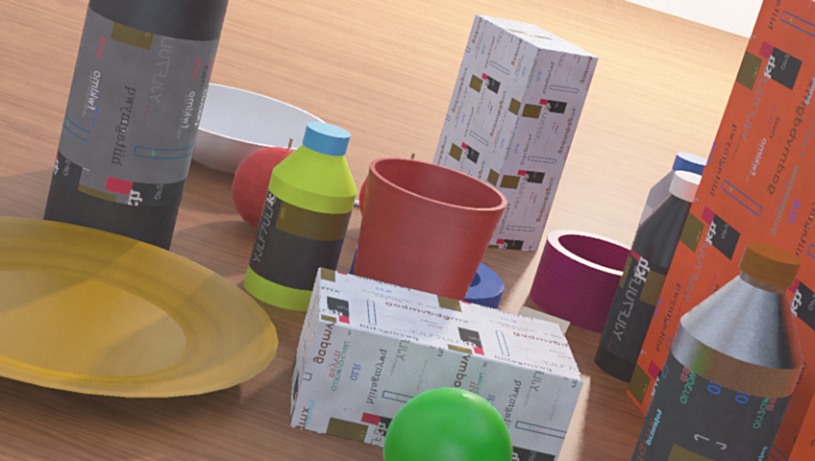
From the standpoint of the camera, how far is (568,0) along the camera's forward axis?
296.5 centimetres

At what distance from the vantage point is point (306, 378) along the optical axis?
0.820 meters

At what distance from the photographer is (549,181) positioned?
4.101 feet

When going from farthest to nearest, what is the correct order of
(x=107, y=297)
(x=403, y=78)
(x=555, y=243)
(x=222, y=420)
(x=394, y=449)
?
1. (x=403, y=78)
2. (x=555, y=243)
3. (x=107, y=297)
4. (x=222, y=420)
5. (x=394, y=449)

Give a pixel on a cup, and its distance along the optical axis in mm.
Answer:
(425, 228), 918 mm

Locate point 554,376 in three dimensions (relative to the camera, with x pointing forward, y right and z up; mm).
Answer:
(827, 81, -81)

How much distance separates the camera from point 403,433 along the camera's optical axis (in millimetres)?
752

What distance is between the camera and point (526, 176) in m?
1.236

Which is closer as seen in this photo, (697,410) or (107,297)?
(697,410)

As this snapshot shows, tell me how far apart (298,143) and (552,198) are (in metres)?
0.232

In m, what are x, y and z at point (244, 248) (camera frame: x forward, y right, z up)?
(1.083, -0.118, -0.013)

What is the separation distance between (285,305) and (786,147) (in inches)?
13.34

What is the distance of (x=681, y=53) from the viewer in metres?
2.689

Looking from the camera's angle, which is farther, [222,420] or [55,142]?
[55,142]

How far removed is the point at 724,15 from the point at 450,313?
2.475m

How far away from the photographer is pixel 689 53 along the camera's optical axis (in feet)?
8.915

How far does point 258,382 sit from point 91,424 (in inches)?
5.06

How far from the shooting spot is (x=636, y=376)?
3.297 feet

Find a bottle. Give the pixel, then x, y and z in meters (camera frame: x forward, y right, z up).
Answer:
(303, 219), at (0.974, -0.068, 0.007)
